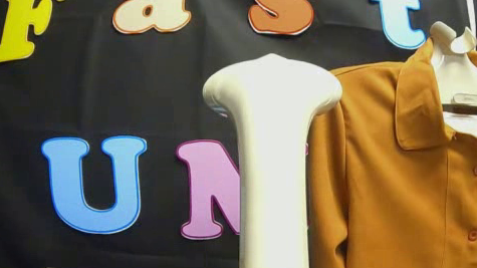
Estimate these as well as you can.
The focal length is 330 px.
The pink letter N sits 884 millimeters from the camera.
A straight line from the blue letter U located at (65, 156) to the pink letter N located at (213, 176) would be 435 millimeters long.
